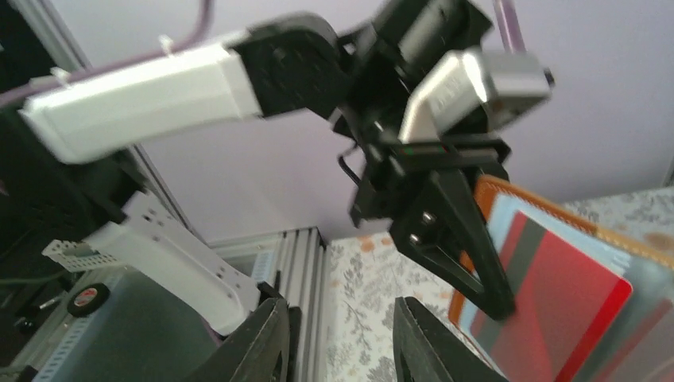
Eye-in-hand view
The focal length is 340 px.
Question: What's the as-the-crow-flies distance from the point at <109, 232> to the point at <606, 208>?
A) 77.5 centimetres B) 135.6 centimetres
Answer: A

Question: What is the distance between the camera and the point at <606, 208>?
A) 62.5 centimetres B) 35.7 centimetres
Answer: A

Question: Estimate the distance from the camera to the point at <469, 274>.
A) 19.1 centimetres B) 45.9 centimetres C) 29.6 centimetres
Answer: A

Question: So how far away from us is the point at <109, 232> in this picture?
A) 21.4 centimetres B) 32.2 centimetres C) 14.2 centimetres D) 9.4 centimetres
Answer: B

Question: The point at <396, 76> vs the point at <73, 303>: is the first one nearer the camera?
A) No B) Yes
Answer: B

